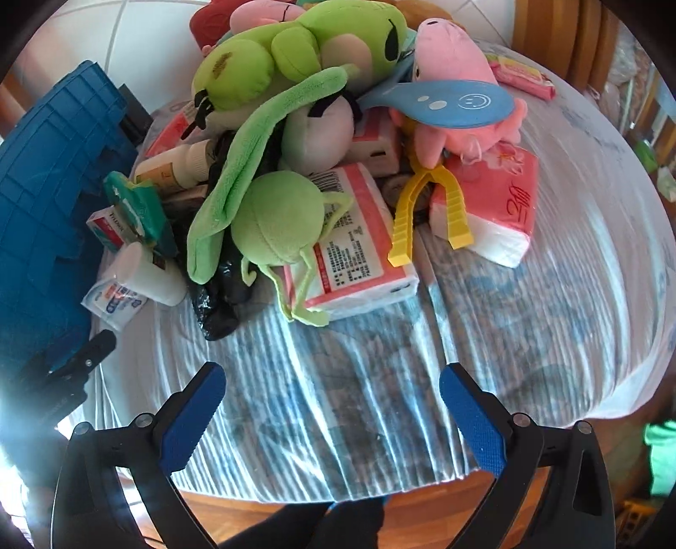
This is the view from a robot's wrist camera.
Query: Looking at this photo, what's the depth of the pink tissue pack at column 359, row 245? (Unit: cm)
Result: About 17.6 cm
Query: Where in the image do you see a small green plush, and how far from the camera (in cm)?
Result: column 275, row 220, 15.0 cm
